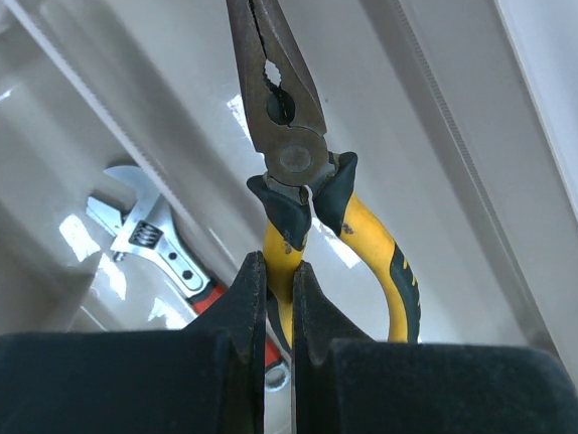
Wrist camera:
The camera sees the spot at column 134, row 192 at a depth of 312 millimeters.
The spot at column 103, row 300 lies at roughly 321 millimeters from the camera.
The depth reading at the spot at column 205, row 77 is 198 millimeters.
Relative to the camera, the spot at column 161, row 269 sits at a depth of 331 millimeters.
